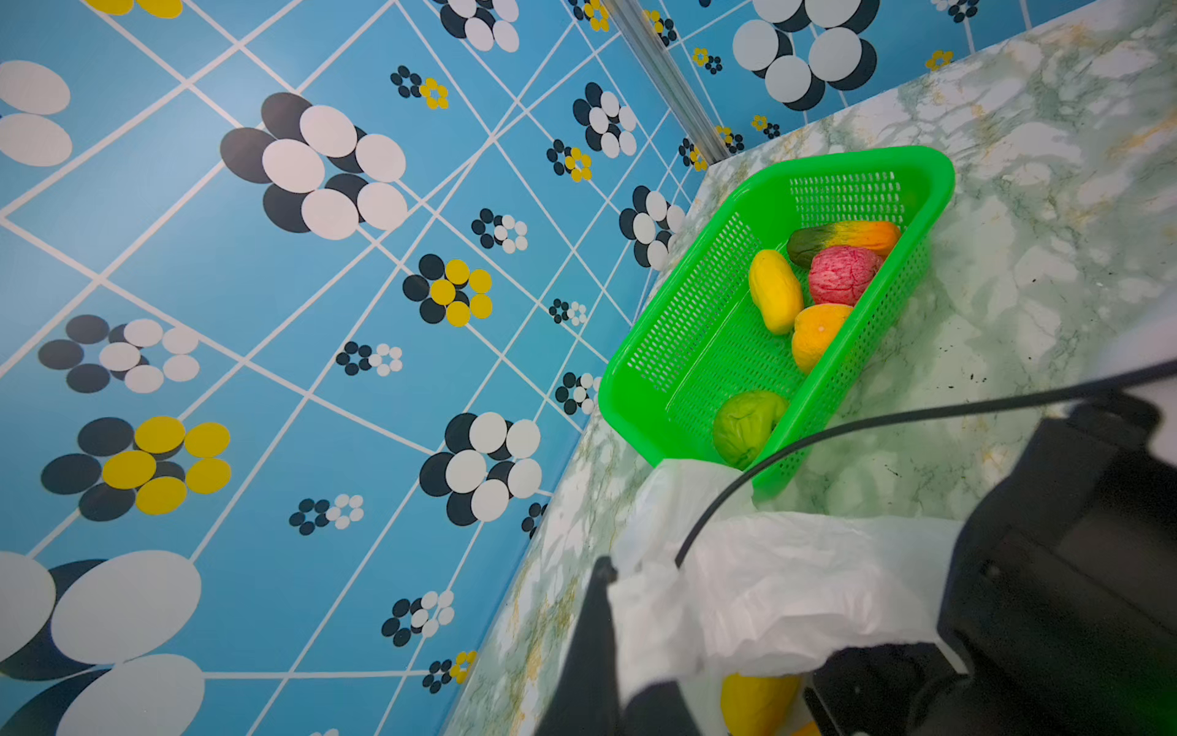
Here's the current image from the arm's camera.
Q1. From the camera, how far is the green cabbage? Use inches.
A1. 14.6

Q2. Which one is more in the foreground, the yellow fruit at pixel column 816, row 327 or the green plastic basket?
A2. yellow fruit

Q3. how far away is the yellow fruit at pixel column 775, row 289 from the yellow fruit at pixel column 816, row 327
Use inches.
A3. 3.7

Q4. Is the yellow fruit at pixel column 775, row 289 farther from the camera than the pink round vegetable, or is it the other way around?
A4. yellow fruit

